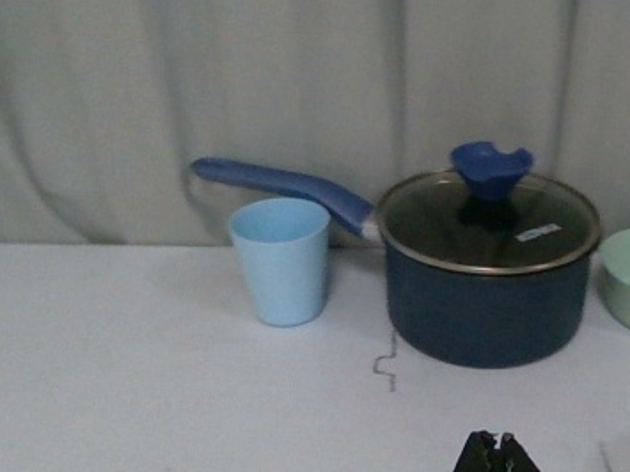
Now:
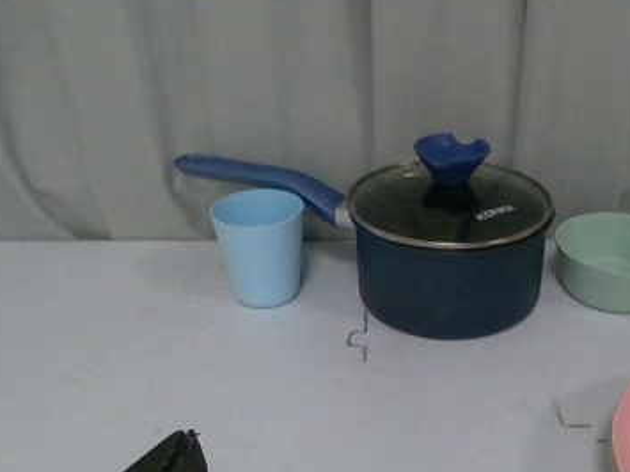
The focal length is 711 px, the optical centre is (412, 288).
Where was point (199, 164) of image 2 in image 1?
[218, 169]
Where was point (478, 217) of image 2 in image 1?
[519, 238]
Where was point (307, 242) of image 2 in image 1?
[332, 252]
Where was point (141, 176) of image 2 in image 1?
[155, 180]
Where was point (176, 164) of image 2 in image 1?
[194, 168]
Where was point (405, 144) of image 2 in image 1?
[439, 150]
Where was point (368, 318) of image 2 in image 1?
[397, 340]
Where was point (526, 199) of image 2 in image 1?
[572, 216]
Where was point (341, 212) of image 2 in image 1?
[369, 225]
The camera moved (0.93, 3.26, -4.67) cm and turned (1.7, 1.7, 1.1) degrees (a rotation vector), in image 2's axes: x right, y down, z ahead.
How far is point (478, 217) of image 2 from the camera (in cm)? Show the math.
Same point in image 1: (519, 238)
Lens distortion: small
With the camera's turn undone = (519, 238) rotated by (-1.7, -1.7, -1.1) degrees = (497, 257)
Parallax in y = 257 - 217 = 40 px
Pixels from centre = 257 - 288 = -31 px
Depth = (focal length * move down - pixels from centre * move ahead) / parallax = (711 * 3.26 - (-31) * (-4.67)) / 40 = (2317.86 - 144.77) / 40 = 2173.09 / 40 = 54.3 cm
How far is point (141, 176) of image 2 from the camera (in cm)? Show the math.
Same point in image 1: (155, 180)
Lens distortion: small
With the camera's turn undone = (155, 180) rotated by (-1.7, -1.7, -1.1) degrees = (130, 206)
Parallax in y = 206 - 176 = 30 px
Pixels from centre = 206 - 288 = -82 px
Depth = (focal length * move down - pixels from centre * move ahead) / parallax = (711 * 3.26 - (-82) * (-4.67)) / 30 = (2317.86 - 382.94) / 30 = 1934.92 / 30 = 64.5 cm
